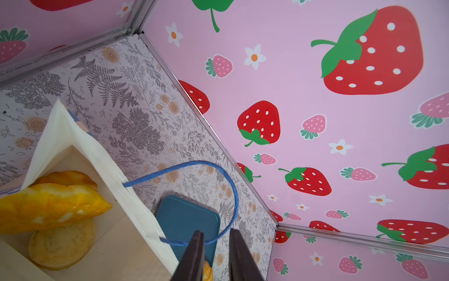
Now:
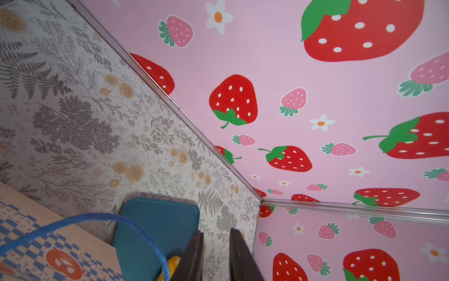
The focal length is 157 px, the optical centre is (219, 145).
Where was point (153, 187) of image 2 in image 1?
[185, 190]
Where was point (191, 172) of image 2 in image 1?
[215, 182]
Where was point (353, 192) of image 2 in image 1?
[375, 223]
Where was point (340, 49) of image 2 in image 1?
[355, 85]
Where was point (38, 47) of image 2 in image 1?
[123, 73]
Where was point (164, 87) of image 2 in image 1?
[200, 107]
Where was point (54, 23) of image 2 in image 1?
[134, 57]
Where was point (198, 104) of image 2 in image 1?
[227, 123]
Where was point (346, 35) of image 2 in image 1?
[359, 74]
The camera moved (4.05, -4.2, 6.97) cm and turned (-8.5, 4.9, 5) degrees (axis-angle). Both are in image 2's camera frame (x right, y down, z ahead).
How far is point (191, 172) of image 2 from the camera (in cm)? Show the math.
In image 1: (215, 182)
Lens distortion: small
Corrected for the turn = (215, 182) rotated by (8.5, -4.9, -5) degrees = (204, 159)
Parallax in x = 204 - 191 = 13 px
Pixels from centre = 204 - 219 = -15 px
Depth = (focal length · move right - pixels from centre · move ahead) / parallax = (157 · 4.05 - (-15) · 6.97) / 13 = (635.85 - (-104.55)) / 13 = 740.4 / 13 = 57.0 cm
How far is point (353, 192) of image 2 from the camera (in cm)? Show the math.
In image 1: (375, 223)
Lens distortion: small, but non-square pixels can throw off triangulation
Depth by eye ≈ 63.9 cm
